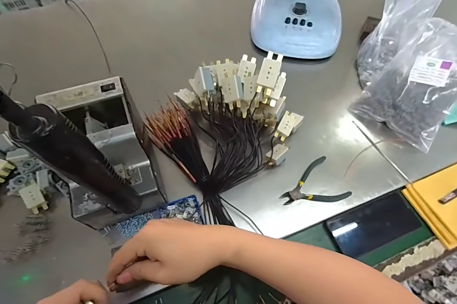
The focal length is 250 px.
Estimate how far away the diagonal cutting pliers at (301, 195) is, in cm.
45.4
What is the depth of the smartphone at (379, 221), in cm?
45.0
